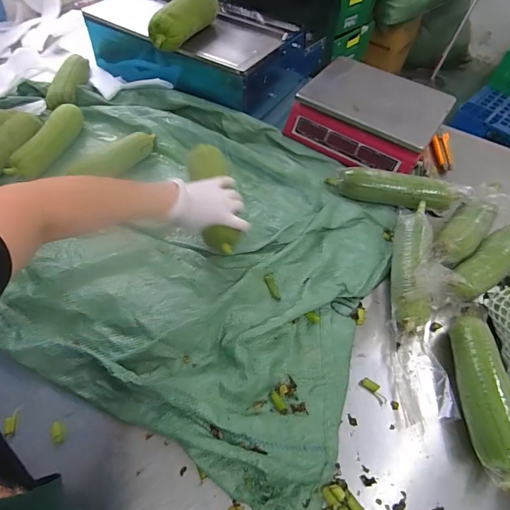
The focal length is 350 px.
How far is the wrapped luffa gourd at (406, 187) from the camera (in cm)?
69.2
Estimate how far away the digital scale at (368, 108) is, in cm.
79.0
